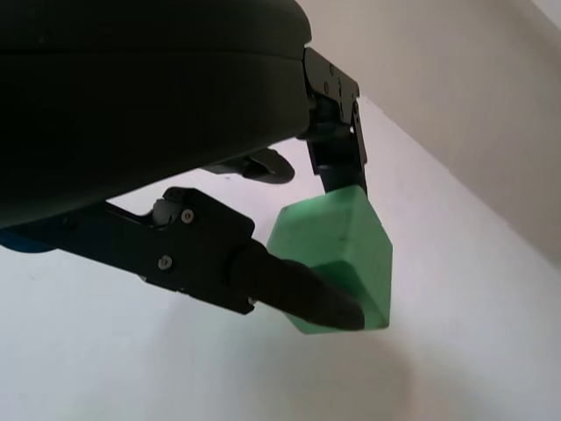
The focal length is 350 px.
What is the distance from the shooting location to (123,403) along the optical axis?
143mm
